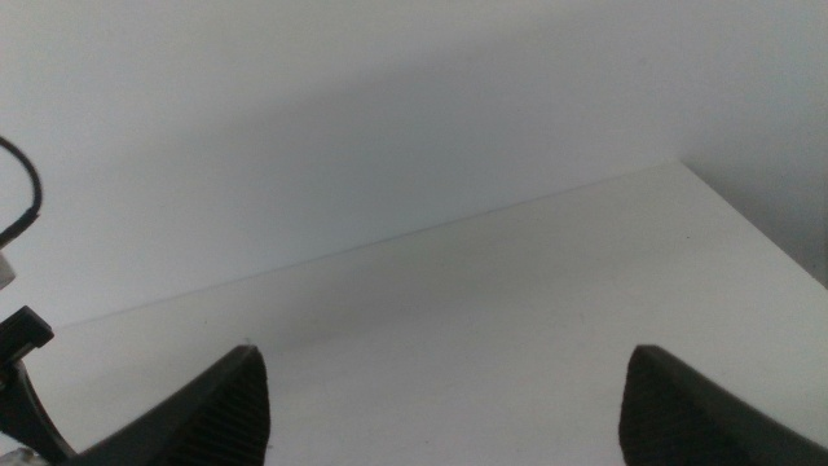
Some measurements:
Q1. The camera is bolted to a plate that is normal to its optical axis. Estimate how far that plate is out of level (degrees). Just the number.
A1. 66

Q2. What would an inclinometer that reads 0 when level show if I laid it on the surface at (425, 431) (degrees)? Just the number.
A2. 0

